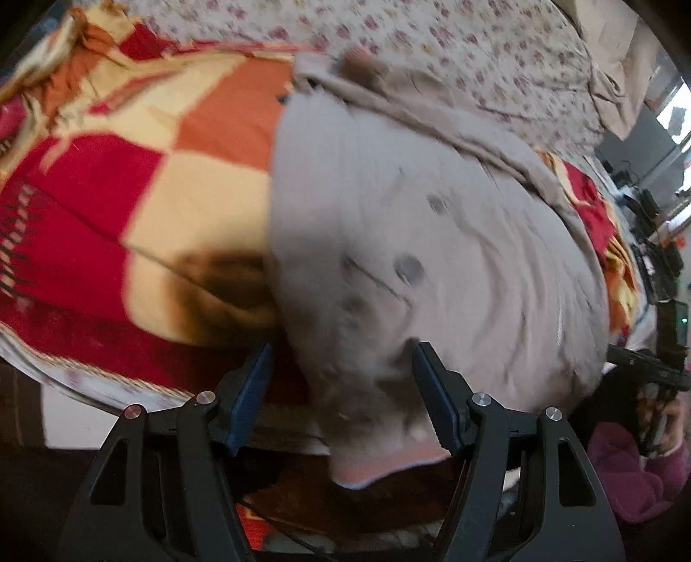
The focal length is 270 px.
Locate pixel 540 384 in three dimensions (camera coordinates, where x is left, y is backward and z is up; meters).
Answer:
(-0.173, -0.174, -0.088)

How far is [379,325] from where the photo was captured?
0.128 m

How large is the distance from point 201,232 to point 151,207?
0.042 metres

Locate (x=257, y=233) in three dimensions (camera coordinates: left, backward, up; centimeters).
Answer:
(4.7, -14.0, 2.8)

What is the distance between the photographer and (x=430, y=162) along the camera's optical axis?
8.36 inches

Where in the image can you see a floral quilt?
(432, 43)

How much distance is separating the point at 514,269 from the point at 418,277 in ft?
0.318

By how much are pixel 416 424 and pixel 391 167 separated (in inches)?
6.93

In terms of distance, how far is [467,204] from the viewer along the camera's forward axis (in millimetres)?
198

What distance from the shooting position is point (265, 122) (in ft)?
0.591

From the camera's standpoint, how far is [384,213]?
0.161 metres

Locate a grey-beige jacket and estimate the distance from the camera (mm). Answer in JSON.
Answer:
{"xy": [410, 260], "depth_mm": 149}

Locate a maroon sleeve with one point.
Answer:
(626,476)

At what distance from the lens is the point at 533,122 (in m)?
0.453

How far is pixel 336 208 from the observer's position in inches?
5.77

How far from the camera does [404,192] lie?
0.179 meters

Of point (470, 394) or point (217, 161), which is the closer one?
point (470, 394)

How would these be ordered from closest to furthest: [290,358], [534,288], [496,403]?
[496,403]
[290,358]
[534,288]

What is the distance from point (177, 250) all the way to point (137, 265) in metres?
0.025
